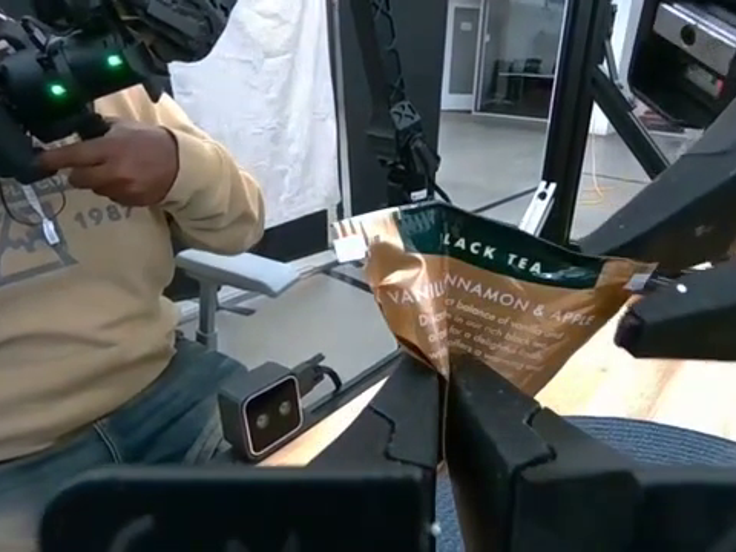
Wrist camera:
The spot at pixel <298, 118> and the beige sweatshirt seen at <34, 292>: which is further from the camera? The spot at pixel <298, 118>, by depth.
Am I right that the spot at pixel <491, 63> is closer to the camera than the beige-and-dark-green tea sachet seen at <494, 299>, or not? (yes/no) no
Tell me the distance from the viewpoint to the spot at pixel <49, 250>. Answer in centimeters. Somewhere near 54.5cm.
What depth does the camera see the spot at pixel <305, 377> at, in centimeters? Somewhere near 35.5cm.
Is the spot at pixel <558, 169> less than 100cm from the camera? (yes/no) yes
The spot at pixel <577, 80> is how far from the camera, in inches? Close to 20.4in.
